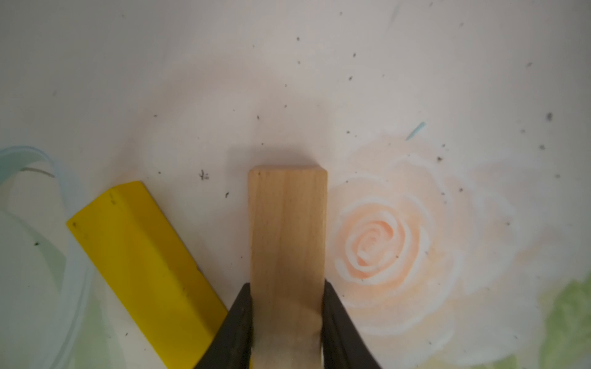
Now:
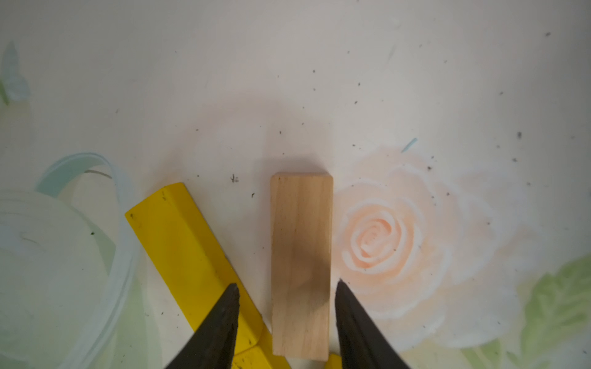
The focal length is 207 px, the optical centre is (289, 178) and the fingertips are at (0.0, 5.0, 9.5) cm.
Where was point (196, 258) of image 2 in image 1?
[158, 274]
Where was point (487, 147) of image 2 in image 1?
[508, 133]
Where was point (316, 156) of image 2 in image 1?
[303, 146]
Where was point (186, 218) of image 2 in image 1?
[144, 225]
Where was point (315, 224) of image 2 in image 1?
[306, 230]
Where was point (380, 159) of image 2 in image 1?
[381, 148]
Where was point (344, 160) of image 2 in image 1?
[337, 150]
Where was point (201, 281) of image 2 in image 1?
[166, 300]
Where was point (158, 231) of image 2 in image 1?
[108, 242]
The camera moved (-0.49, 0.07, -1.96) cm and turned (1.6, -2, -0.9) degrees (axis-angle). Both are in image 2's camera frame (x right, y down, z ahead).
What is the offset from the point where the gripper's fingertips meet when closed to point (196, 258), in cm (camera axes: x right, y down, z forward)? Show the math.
In image 1: (158, 274)
Lens distortion: small
Corrected for the turn = (158, 274) rotated by (-1.6, 2, 0.9) degrees = (165, 277)
Shift in x = 165 - 196 = -31 px
Pixels from centre = 165 - 289 = -124 px
Depth = (focal length · move right - pixels from centre · move ahead) / shift = (207 · (-0.49) - (-124) · (-1.96)) / (-31) = (-101.43 - 243.04) / (-31) = -344.47 / (-31) = 11.1 cm
Right of the camera ≈ -5.0 cm
Down from the camera ≈ 4.0 cm
Offset = (right, down, depth) - fingertips = (-5.0, 4.0, 11.1) - (0.0, 5.0, 9.5) = (-5.0, -1.0, 1.6) cm
Is that point where the fingertips would close? no
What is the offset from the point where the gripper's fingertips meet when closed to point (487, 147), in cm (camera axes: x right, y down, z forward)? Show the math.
In image 1: (508, 133)
Lens distortion: small
Corrected for the turn = (508, 133) rotated by (-1.6, 2, 0.9) degrees = (523, 141)
Shift in x = 523 - 487 = 36 px
Pixels from centre = 523 - 289 = 234 px
Depth = (focal length · move right - pixels from centre · move ahead) / shift = (207 · (-0.49) - 234 · (-1.96)) / 36 = (-101.43 - (-458.64)) / 36 = 357.21 / 36 = 9.9 cm
Right of the camera = (x - centre x) · depth / focal length = (487 - 289) · 9.9 / 207 = 9.5 cm
Down from the camera = (y - centre y) · depth / focal length = (147 - 178) · 9.9 / 207 = -1.5 cm
Offset = (right, down, depth) - fingertips = (9.5, -1.5, 9.9) - (0.0, 5.0, 9.5) = (9.5, -6.5, 0.4) cm
Is that point where the fingertips would close? no
